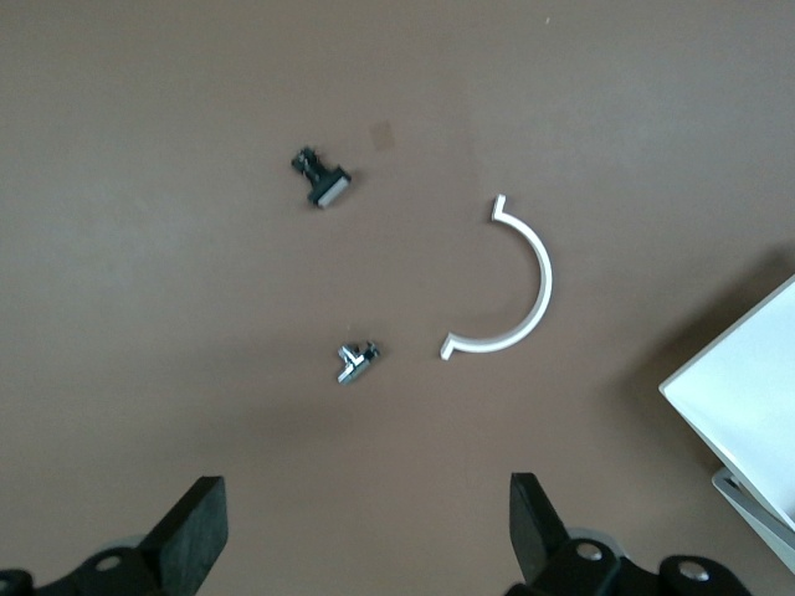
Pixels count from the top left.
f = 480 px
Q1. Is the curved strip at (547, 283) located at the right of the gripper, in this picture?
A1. Yes

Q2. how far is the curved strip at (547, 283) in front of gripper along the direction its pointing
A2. 38 cm

